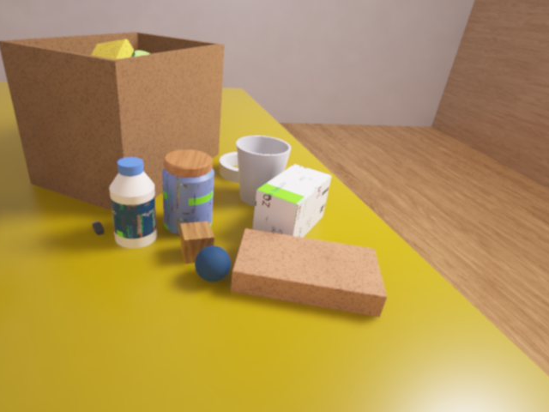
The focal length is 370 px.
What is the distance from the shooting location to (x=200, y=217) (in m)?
0.498

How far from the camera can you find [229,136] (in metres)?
0.893

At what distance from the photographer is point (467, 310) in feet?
1.494

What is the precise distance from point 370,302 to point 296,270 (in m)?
0.087

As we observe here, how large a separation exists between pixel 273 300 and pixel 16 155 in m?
0.586

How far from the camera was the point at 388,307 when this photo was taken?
17.33 inches

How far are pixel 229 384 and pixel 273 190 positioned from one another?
0.258 m

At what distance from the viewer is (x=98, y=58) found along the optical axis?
43.6 centimetres

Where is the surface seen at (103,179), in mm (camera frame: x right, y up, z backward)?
(-252, 39, -521)

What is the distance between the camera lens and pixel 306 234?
1.818 feet

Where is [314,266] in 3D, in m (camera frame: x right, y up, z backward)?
(0.046, -0.071, -0.439)

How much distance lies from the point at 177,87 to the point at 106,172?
0.581ft

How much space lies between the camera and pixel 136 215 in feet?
1.477

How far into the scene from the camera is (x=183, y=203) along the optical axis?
1.567ft

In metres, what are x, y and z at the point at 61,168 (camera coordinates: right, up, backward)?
(-0.329, 0.058, -0.541)

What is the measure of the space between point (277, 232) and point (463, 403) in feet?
0.900

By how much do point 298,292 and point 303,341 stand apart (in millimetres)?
56

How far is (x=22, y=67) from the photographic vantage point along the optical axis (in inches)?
18.93
